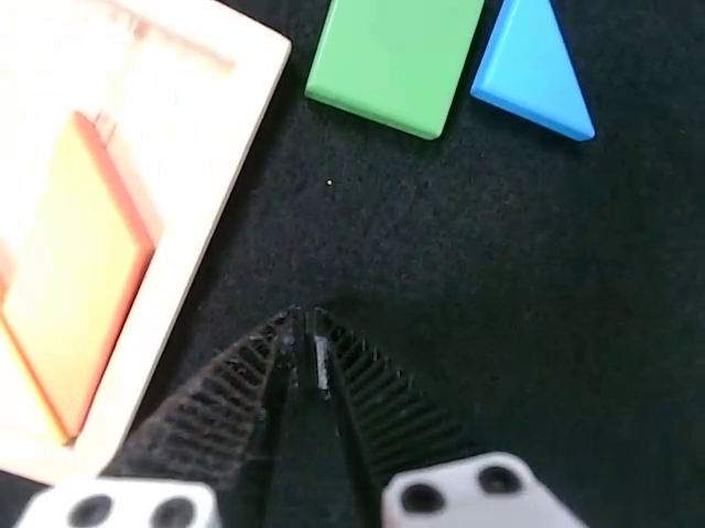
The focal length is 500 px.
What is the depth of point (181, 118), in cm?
12.3
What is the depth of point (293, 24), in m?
0.13
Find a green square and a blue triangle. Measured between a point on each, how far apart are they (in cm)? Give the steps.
Green square: pixel (390, 55), depth: about 12.2 cm
Blue triangle: pixel (524, 77), depth: about 12.7 cm
Gap across the image: about 3.5 cm
Depth gap = 12.7 - 12.2 = 0.5 cm
Distance = sqrt(gap across the image^2 + depth gap^2) = sqrt(3.5^2 + 0.5^2) = 3.5 cm
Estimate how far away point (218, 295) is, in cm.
13.0
